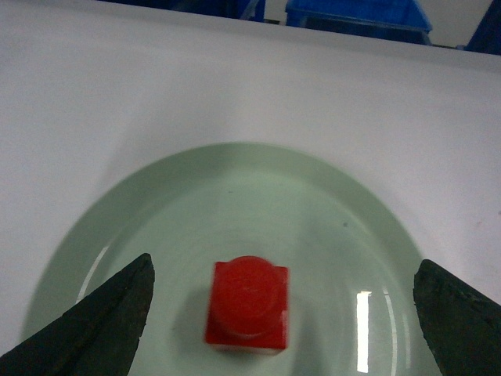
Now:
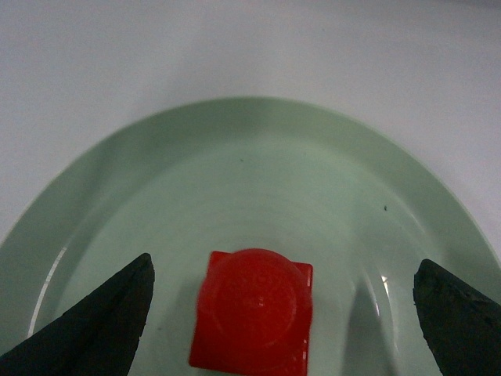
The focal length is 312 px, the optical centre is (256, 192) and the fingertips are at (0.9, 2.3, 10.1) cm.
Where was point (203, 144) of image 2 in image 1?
[197, 180]
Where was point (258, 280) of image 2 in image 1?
[250, 276]
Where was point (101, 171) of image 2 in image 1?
[117, 208]
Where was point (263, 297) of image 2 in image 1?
[253, 286]
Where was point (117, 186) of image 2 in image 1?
[130, 219]
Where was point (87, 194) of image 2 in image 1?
[107, 226]
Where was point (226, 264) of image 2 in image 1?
[229, 269]
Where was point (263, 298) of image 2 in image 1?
[253, 287]
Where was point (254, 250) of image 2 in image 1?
[246, 257]
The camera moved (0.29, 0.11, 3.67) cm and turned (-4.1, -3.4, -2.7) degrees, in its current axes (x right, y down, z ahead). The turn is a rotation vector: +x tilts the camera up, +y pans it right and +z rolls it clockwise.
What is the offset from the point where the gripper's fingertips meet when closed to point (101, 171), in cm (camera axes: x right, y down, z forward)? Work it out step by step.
Match in image 1: (117, 208)
Lens distortion: small
With the camera's turn undone = (117, 208) rotated by (4.1, 3.4, 2.7) degrees = (139, 180)
Disparity in x = 139 - 101 = 38 px
Pixels from centre = 139 - 256 = -117 px
Depth = (focal length · move right - pixels from centre · move ahead) / disparity = (312 · 0.29 - (-117) · 3.67) / 38 = (90.48 - (-429.39)) / 38 = 519.87 / 38 = 13.7 cm
Right of the camera = (x - centre x) · depth / focal length = (101 - 256) · 13.7 / 312 = -6.8 cm
Down from the camera = (y - centre y) · depth / focal length = (171 - 192) · 13.7 / 312 = -0.9 cm
Offset = (right, down, depth) - fingertips = (-6.8, -0.9, 13.7) - (0.9, 2.3, 10.1) = (-7.7, -3.2, 3.6) cm
Would the fingertips close on that exact spot? no
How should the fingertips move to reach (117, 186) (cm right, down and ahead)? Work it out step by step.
Match in image 1: (130, 219)
Lens distortion: small
With the camera's turn undone = (130, 219) rotated by (4.1, 3.4, 2.7) degrees = (151, 191)
Disparity in x = 151 - 117 = 34 px
Pixels from centre = 151 - 256 = -105 px
Depth = (focal length · move right - pixels from centre · move ahead) / disparity = (312 · 0.29 - (-105) · 3.67) / 34 = (90.48 - (-385.35)) / 34 = 475.83 / 34 = 14.0 cm
Right of the camera = (x - centre x) · depth / focal length = (117 - 256) · 14.0 / 312 = -6.2 cm
Down from the camera = (y - centre y) · depth / focal length = (186 - 192) · 14.0 / 312 = -0.3 cm
Offset = (right, down, depth) - fingertips = (-6.2, -0.3, 14.0) - (0.9, 2.3, 10.1) = (-7.1, -2.6, 3.9) cm
Would the fingertips close on that exact spot? no
